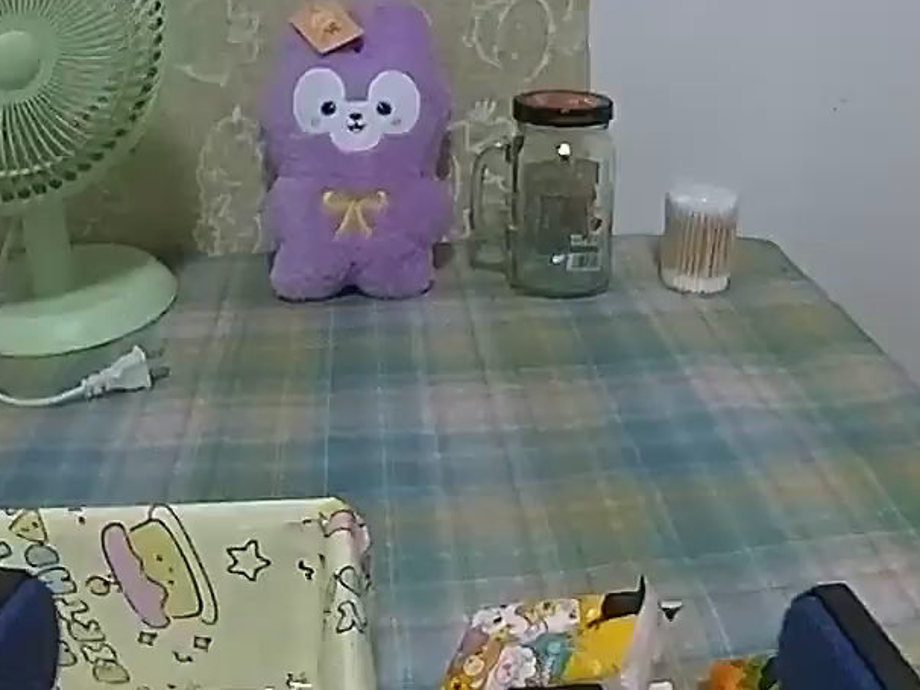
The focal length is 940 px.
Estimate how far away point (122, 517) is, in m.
0.29
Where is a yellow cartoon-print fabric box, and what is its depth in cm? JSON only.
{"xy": [178, 602], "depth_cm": 29.5}
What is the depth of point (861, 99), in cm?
74.9
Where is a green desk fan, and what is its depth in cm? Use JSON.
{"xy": [2, 21], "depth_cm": 48.8}
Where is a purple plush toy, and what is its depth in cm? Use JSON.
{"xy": [356, 125], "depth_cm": 65.4}
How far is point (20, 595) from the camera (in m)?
0.10
